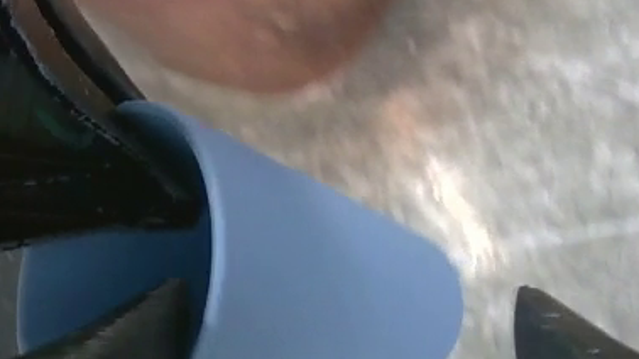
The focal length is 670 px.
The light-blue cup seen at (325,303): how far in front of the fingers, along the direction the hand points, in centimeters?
1.3 cm
